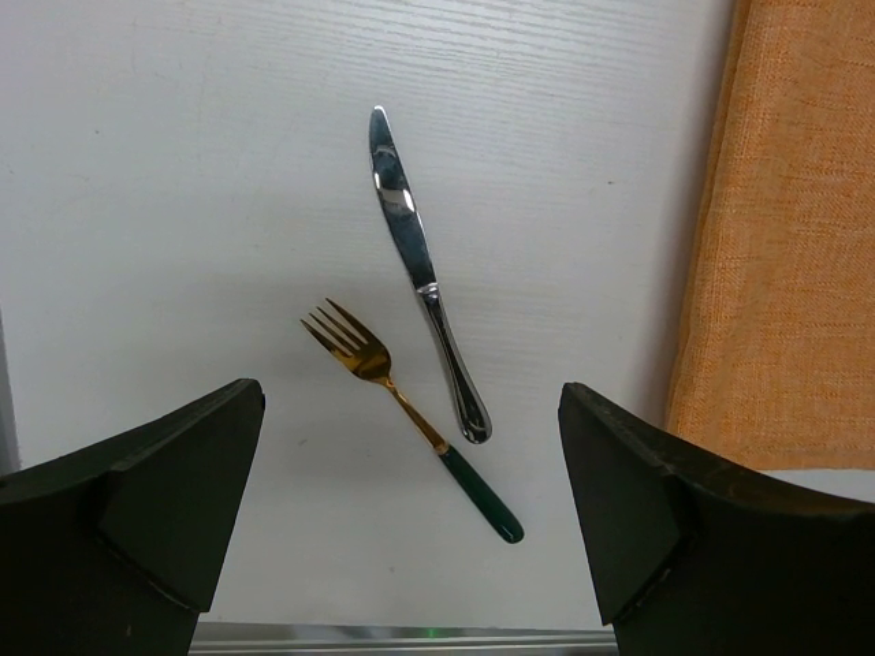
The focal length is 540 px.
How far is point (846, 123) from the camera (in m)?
0.267
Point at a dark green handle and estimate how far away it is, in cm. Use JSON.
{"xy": [494, 509], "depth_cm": 32.3}
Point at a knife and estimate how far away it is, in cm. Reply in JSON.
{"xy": [390, 181], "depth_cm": 26.3}
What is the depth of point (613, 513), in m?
0.106
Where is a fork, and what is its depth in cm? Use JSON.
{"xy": [350, 342], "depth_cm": 28.8}
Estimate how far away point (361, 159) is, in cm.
26.0
